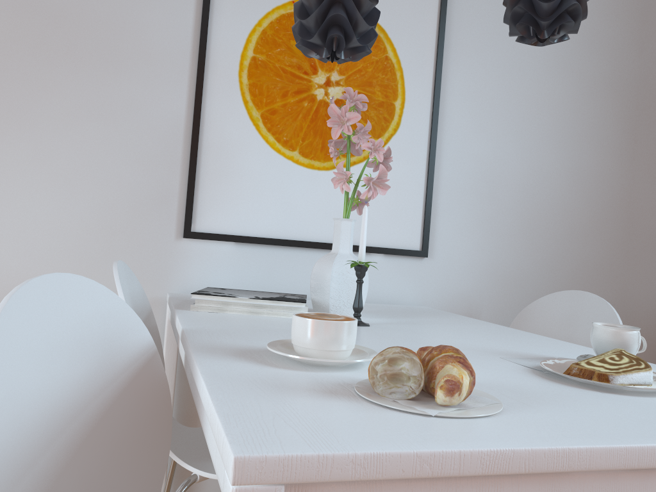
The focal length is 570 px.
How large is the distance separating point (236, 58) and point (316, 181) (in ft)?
1.46

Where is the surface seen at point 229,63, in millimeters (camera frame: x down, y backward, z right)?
(-530, -1709, -247)

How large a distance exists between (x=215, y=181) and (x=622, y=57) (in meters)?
1.60

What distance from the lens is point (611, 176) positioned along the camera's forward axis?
212cm

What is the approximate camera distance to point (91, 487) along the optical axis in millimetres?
740

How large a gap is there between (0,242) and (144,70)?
625 millimetres

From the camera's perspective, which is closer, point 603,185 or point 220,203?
point 220,203

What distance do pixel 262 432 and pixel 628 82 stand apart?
7.23 feet

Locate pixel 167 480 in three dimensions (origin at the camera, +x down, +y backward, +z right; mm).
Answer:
(625, -1471, -372)

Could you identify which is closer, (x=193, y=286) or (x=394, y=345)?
(x=394, y=345)

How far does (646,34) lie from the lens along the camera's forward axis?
216 centimetres

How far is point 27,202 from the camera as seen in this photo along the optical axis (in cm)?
157

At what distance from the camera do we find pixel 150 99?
1.66 metres

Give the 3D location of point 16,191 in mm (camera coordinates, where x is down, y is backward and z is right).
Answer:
(-133, -1558, -807)

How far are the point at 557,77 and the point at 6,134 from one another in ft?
5.96

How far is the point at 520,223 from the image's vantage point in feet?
6.60

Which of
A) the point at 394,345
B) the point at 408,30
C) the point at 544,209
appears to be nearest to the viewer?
the point at 394,345

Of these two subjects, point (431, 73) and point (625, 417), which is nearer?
point (625, 417)

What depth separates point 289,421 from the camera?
52cm

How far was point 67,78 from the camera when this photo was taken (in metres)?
1.59

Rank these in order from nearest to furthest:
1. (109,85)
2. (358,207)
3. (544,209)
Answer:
1. (358,207)
2. (109,85)
3. (544,209)

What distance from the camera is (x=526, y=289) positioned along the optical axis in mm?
2023

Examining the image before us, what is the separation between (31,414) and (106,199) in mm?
1051
